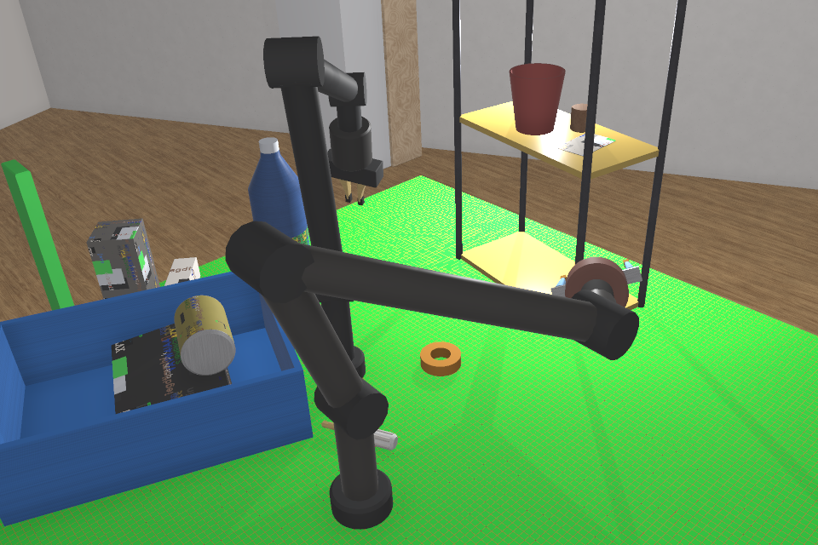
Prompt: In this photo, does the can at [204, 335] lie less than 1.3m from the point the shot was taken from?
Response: yes

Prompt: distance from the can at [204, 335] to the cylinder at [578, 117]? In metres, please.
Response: 0.67m

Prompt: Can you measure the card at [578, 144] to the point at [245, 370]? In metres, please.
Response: 0.63m

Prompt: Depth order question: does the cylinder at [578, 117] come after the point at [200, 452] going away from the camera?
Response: yes

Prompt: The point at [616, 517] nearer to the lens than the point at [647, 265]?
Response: yes

